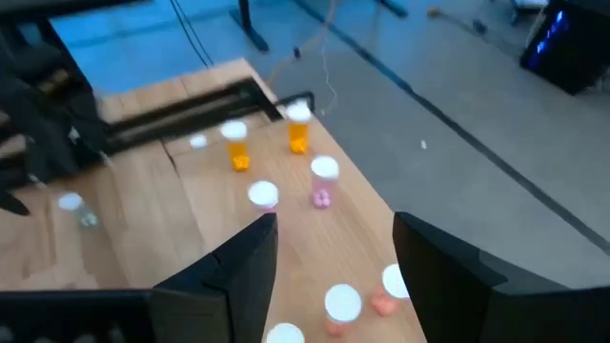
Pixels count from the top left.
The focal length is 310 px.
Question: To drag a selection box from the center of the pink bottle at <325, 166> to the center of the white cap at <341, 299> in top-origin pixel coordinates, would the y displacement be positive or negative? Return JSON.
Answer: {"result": "positive"}

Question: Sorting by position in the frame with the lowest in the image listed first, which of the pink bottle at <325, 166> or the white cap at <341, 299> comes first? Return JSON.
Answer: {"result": "the white cap"}

